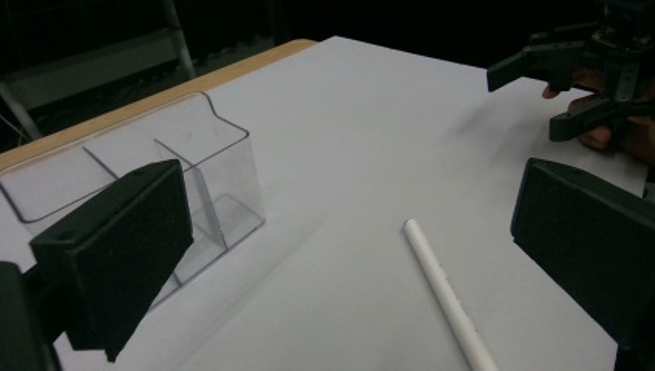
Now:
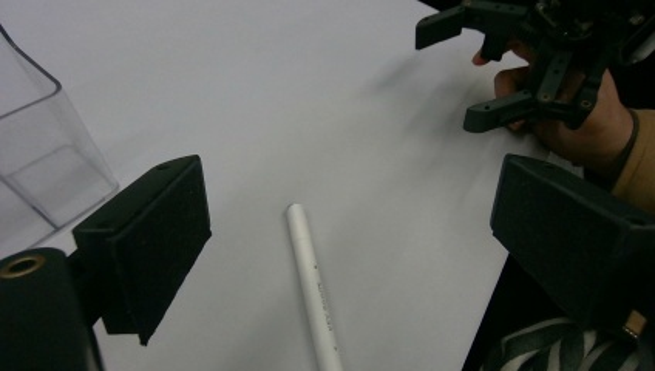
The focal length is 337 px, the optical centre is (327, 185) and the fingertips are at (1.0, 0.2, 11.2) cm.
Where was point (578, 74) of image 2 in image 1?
[652, 82]
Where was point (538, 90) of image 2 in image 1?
[615, 95]
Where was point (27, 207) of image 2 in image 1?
[204, 236]
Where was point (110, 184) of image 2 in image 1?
[259, 218]
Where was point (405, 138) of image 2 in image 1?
[492, 166]
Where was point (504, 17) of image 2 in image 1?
[564, 51]
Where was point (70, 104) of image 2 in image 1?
[251, 148]
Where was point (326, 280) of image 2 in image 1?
[451, 278]
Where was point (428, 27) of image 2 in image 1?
[497, 71]
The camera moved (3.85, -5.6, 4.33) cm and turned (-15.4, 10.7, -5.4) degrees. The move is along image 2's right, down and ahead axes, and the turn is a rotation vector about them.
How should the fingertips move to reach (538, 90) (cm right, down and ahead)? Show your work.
Same point in image 1: (615, 95)
Lens distortion: small
With the camera's turn undone = (615, 95) rotated by (15.4, -10.7, 5.4) degrees = (551, 33)
Disparity in y = 33 - 90 = -57 px
Pixels from centre = 33 - 185 = -152 px
Depth = (focal length * move down - pixels from centre * move ahead) / disparity = (337 * (-5.6) - (-152) * 4.33) / (-57) = (-1887.2 - (-658.16)) / (-57) = -1229.04 / (-57) = 21.6 cm
Right of the camera ≈ 13.7 cm
Down from the camera ≈ -6.2 cm
From the fingertips = (right, down, depth) - fingertips = (13.7, -6.2, 21.6) - (1.0, 0.2, 11.2) = (12.7, -6.4, 10.4) cm
Between the fingers? no
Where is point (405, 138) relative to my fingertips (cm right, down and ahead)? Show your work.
Same point in image 1: (492, 166)
Lens distortion: small
With the camera's turn undone = (492, 166) rotated by (15.4, -10.7, 5.4) degrees = (430, 89)
Disparity in y = 89 - 138 = -49 px
Pixels from centre = 89 - 185 = -96 px
Depth = (focal length * move down - pixels from centre * move ahead) / disparity = (337 * (-5.6) - (-96) * 4.33) / (-49) = (-1887.2 - (-415.68)) / (-49) = -1471.52 / (-49) = 30.0 cm
Right of the camera = (x - centre x) * depth / focal length = (405 - 327) * 30.0 / 337 = 6.9 cm
Down from the camera = (y - centre y) * depth / focal length = (138 - 185) * 30.0 / 337 = -4.2 cm
From the fingertips = (right, down, depth) - fingertips = (6.9, -4.2, 30.0) - (1.0, 0.2, 11.2) = (5.9, -4.4, 18.8) cm
Between the fingers? no
